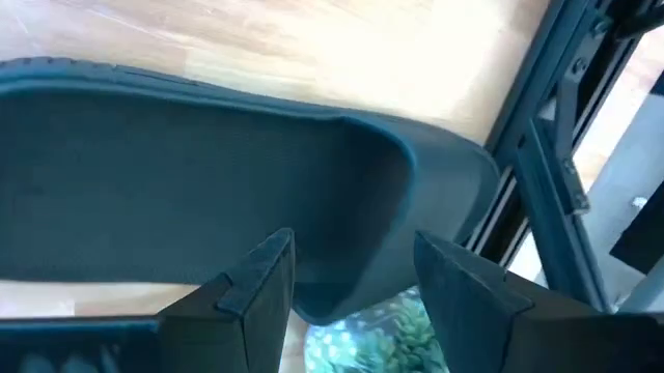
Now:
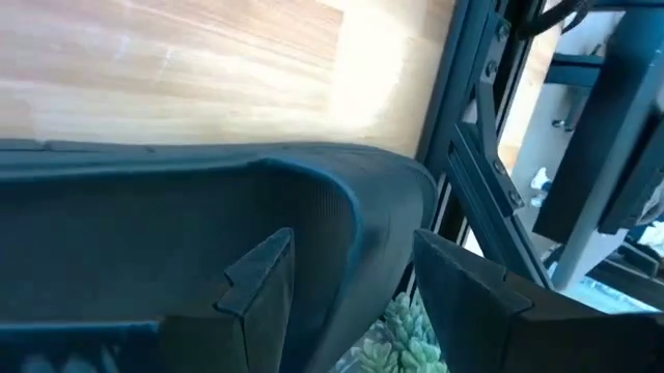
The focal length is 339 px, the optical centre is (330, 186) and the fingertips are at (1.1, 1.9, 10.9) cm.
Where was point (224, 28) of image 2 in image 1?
[331, 7]
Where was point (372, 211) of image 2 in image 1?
[430, 181]
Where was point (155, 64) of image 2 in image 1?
[273, 30]
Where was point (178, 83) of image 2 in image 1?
[286, 47]
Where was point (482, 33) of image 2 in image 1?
[576, 29]
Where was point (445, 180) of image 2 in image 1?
[510, 173]
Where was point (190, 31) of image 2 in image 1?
[303, 6]
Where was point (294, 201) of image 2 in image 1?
[364, 164]
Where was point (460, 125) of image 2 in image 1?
[535, 120]
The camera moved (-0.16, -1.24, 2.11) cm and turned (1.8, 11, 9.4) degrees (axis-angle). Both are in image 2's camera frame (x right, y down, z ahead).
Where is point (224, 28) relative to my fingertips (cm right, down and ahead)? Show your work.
Same point in image 1: (331, 7)
Lens distortion: small
With the camera's turn undone = (331, 7) rotated by (-1.8, -11, -9.4) degrees = (237, 24)
Shift in x = 237 - 224 = 13 px
Pixels from centre = 237 - 330 = -93 px
Depth = (focal length × move right - pixels from centre × move ahead) / shift = (339 × (-0.16) - (-93) × 2.11) / 13 = (-54.24 - (-196.23)) / 13 = 141.99 / 13 = 10.9 cm
Right of the camera = (x - centre x) × depth / focal length = (224 - 330) × 10.9 / 339 = -3.4 cm
Down from the camera = (y - centre y) × depth / focal length = (28 - 186) × 10.9 / 339 = -5.1 cm
From the fingertips = (right, down, depth) - fingertips = (-3.4, -5.1, 10.9) - (1.1, 1.9, 10.9) = (-4.5, -7.0, 0.0) cm
Is that point where the fingertips would close? no
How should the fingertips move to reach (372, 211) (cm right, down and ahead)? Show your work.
Same point in image 1: (430, 181)
Lens distortion: small
With the camera's turn undone = (430, 181) rotated by (-1.8, -11, -9.4) degrees = (361, 181)
Shift in y = 181 - 211 = -30 px
Pixels from centre = 181 - 186 = -5 px
Depth = (focal length × move down - pixels from centre × move ahead) / shift = (339 × (-1.24) - (-5) × 2.11) / (-30) = (-420.36 - (-10.55)) / (-30) = -409.81 / (-30) = 13.7 cm
Right of the camera = (x - centre x) × depth / focal length = (372 - 330) × 13.7 / 339 = 1.7 cm
Down from the camera = (y - centre y) × depth / focal length = (211 - 186) × 13.7 / 339 = 1.0 cm
From the fingertips = (right, down, depth) - fingertips = (1.7, 1.0, 13.7) - (1.1, 1.9, 10.9) = (0.6, -0.9, 2.8) cm
Is that point where the fingertips would close? no
